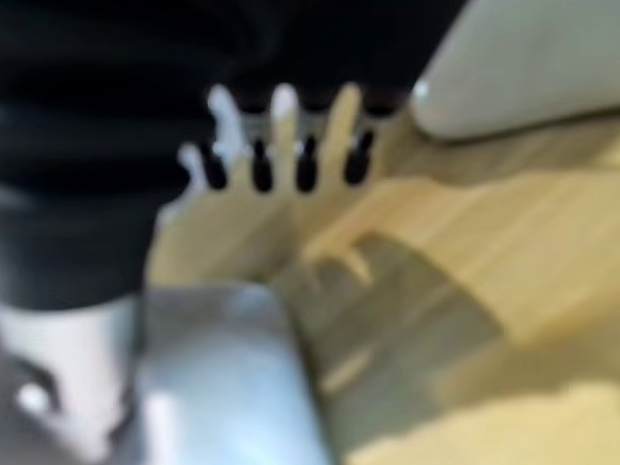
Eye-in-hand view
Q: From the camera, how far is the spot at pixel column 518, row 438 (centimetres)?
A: 9.7 centimetres.
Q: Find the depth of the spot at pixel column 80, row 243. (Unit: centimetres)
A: 6.5 centimetres.
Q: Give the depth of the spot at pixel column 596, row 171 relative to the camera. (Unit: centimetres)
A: 11.2 centimetres.
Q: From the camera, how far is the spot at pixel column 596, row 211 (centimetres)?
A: 10.8 centimetres.
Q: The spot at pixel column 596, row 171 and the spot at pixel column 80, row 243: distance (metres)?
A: 0.151 metres.
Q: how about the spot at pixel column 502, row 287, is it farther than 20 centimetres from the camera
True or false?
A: False.
